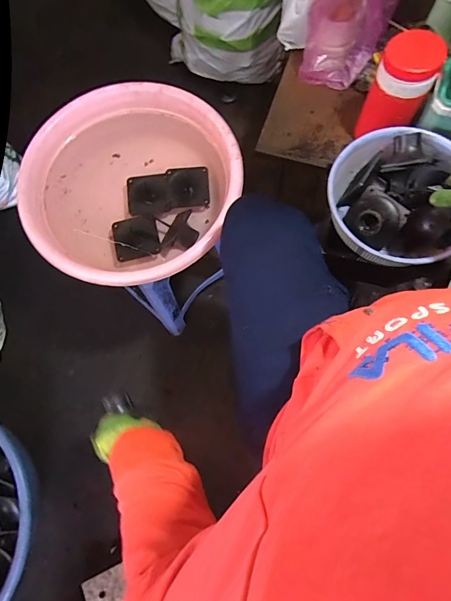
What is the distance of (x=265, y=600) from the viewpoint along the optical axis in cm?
11.2

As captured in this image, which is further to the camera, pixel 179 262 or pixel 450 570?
pixel 179 262

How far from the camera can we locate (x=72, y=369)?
1.090m

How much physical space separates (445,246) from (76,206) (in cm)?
72.2

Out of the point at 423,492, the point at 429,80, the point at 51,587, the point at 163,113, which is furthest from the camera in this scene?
the point at 51,587

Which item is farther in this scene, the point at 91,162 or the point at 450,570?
the point at 91,162

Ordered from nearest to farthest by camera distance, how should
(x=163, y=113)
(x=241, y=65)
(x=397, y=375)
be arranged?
(x=397, y=375) < (x=163, y=113) < (x=241, y=65)

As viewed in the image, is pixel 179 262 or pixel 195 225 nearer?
pixel 179 262

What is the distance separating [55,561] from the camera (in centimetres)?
102.2

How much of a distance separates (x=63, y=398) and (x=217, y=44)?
4.058 feet

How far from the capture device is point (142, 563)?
0.300 m

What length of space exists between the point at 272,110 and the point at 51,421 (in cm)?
106.7

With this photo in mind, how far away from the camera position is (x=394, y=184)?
2.206 ft

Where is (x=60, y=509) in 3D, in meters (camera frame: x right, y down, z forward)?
(-0.484, 0.611, 1.045)

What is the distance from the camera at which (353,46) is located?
81.6 centimetres

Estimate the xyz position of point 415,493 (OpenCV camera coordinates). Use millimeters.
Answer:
(60, 61, 113)

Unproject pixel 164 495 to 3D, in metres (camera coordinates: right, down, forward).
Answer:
(-0.061, 0.196, 0.361)

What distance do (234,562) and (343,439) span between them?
0.224 feet

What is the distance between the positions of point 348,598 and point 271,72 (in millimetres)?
1530

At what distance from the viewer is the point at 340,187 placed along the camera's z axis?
745 millimetres

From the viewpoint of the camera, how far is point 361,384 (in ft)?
0.605

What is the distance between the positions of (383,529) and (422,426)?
0.149 feet

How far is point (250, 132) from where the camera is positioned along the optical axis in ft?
4.760
